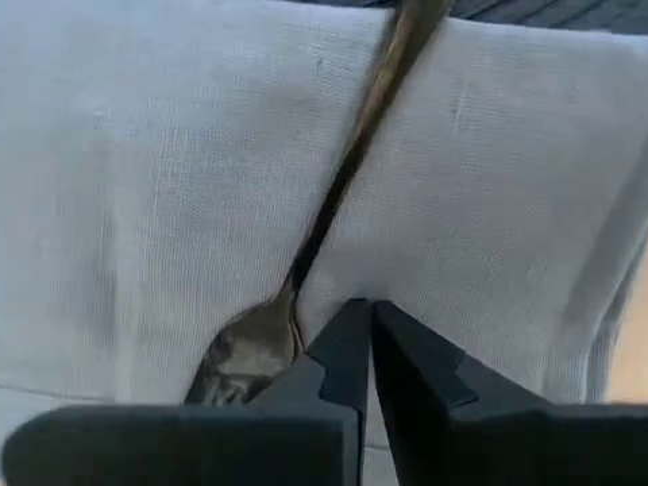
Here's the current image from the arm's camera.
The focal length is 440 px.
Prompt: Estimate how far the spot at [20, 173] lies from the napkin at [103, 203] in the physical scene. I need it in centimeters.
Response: About 2.1 centimeters.

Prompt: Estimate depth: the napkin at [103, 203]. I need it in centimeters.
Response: Depth: 11.1 centimeters.

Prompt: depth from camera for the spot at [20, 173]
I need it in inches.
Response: Somewhere near 4.3 inches.

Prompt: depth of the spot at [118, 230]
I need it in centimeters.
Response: Somewhere near 11.2 centimeters.

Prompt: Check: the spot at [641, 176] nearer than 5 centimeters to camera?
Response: no

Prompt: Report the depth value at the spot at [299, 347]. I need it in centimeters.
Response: Roughly 11.7 centimeters.

